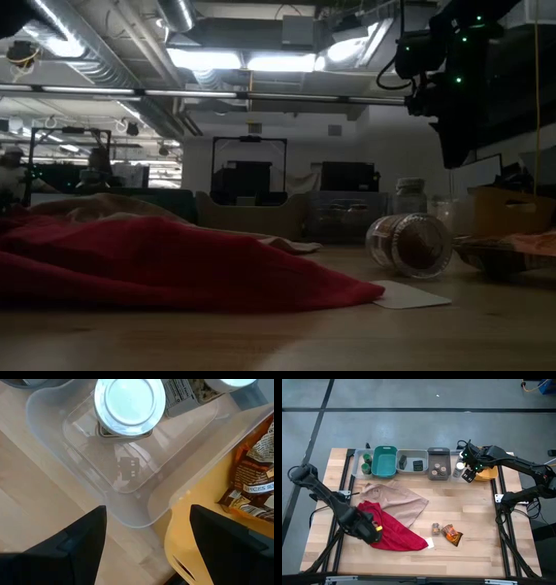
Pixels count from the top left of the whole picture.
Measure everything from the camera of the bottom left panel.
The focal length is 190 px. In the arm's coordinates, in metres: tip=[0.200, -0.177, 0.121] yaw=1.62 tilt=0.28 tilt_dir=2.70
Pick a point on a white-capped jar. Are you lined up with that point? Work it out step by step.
White-capped jar: at (129, 405)
Where the gripper would land: (126, 485)
Error right in the image ≈ -0.010 m
Error up in the image ≈ 0.066 m
Image right, in the arm's axes = (cos(yaw), sin(yaw)) = (cos(1.62), sin(1.62)) = (-0.049, 0.999)
Image up, in the arm's axes = (-sin(yaw), cos(yaw)) = (-0.999, -0.049)
Move = error right × image right + error up × image up = -0.010 × (-0.049, 0.999) + 0.066 × (-0.999, -0.049) = (-0.065, -0.013) m
Goal = tip + move = (0.200, -0.177) + (-0.065, -0.013) = (0.135, -0.190) m
Distance to move = √((-0.065)² + (-0.013)²) = 0.066 m
Lined up (within 0.02 m)? 0.066 ≥ 0.02, so no
